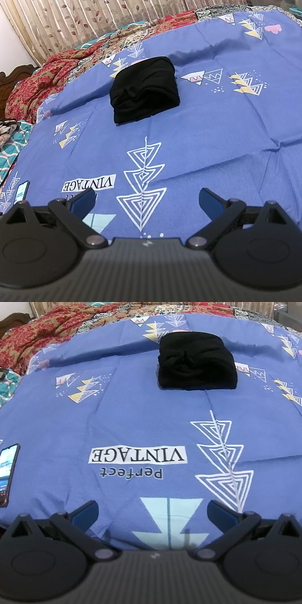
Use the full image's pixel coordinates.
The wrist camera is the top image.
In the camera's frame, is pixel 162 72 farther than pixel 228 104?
Yes

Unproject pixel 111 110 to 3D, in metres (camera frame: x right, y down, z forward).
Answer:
(-0.135, -0.142, 0.582)

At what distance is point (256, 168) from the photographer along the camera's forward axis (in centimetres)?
24.0

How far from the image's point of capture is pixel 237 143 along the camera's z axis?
29.0 centimetres

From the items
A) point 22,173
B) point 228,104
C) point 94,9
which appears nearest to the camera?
point 228,104

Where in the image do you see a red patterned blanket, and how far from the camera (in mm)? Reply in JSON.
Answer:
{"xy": [41, 86], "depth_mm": 890}

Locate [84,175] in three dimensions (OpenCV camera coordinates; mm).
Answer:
(-164, 60, 406)

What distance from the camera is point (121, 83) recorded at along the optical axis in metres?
0.49

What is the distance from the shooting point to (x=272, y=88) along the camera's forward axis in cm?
34.1

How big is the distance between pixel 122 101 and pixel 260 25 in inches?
26.08

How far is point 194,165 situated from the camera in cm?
30.0

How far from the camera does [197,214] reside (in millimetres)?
242

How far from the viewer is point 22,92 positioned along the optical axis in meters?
0.89

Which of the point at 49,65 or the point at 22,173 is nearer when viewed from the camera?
the point at 22,173

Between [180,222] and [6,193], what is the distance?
70.3cm

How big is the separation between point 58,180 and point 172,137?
0.33 metres

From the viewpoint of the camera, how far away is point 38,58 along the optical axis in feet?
4.13

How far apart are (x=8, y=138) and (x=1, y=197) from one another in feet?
1.14
